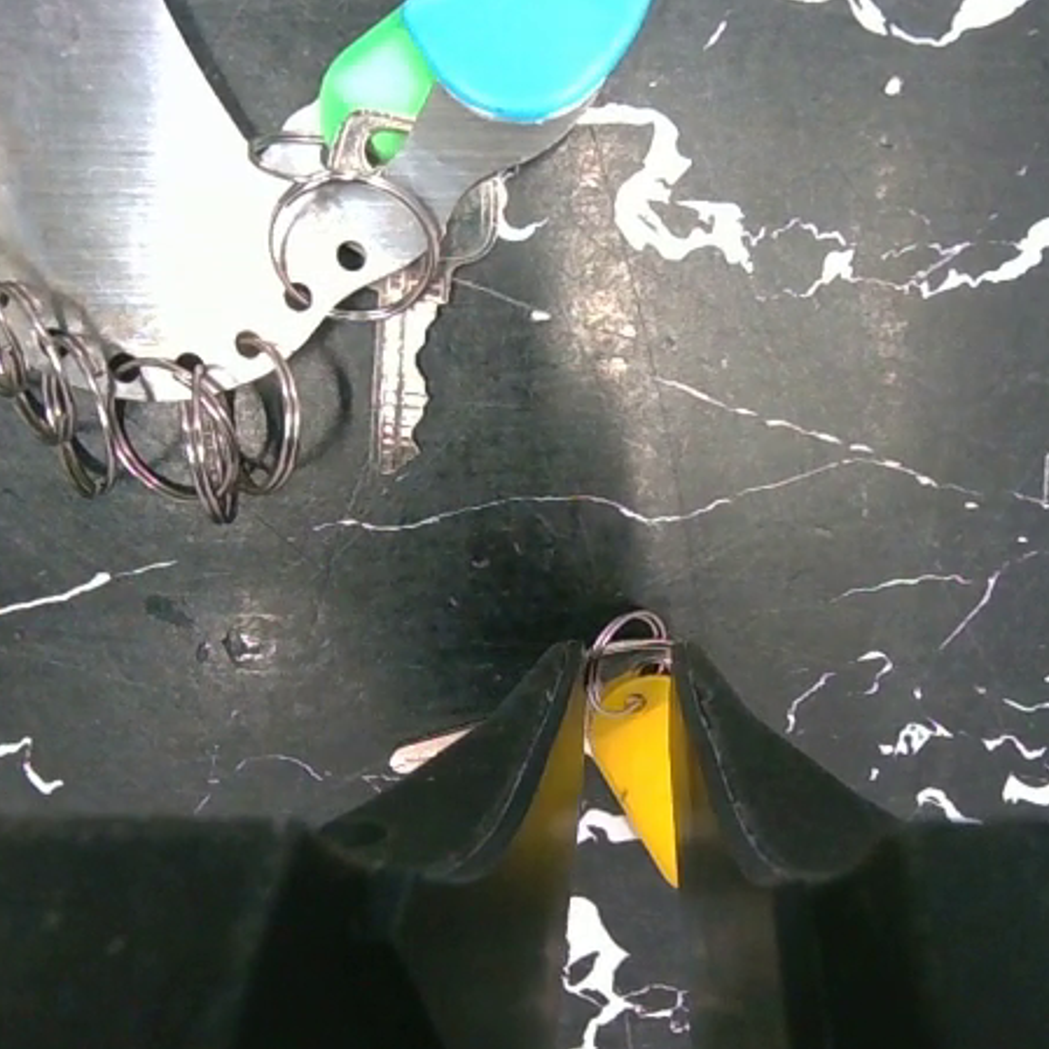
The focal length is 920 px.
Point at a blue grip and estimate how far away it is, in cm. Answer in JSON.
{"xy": [522, 43], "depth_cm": 12.4}
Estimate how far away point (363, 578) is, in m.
0.150
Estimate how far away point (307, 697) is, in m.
0.154
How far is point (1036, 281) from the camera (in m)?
0.155
